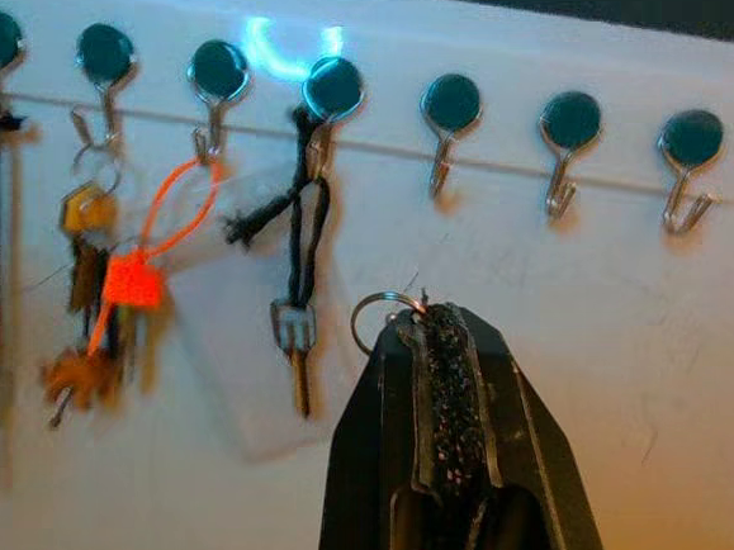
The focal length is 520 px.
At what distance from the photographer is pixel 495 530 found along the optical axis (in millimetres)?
69

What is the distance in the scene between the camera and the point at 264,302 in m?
0.19

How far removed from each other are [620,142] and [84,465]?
0.806 feet

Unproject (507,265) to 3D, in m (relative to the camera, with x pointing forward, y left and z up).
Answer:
(0.184, -0.051, 0.003)

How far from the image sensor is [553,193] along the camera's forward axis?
0.18 metres

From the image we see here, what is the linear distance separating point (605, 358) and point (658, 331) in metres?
0.02

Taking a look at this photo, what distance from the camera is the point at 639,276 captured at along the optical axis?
0.588 ft

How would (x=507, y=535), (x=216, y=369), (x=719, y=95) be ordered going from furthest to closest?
(x=216, y=369), (x=719, y=95), (x=507, y=535)

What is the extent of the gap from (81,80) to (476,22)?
0.478ft

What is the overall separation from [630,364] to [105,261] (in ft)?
0.63

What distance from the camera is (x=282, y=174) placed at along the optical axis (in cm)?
18.5

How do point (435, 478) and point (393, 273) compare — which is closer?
point (435, 478)

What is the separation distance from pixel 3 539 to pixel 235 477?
0.369 feet

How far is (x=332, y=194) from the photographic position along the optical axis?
0.19 m

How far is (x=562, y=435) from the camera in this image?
0.248ft

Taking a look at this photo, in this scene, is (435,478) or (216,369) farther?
(216,369)

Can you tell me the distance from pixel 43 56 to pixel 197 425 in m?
0.15

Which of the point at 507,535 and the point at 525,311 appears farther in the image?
the point at 525,311

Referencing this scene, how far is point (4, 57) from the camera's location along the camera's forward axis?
18.8 centimetres

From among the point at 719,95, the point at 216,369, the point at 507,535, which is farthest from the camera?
the point at 216,369

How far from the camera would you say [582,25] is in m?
0.17

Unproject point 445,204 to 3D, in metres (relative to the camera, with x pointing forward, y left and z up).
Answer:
(0.183, -0.028, 0.025)

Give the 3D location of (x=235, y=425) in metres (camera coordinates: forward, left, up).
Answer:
(0.208, 0.053, -0.060)
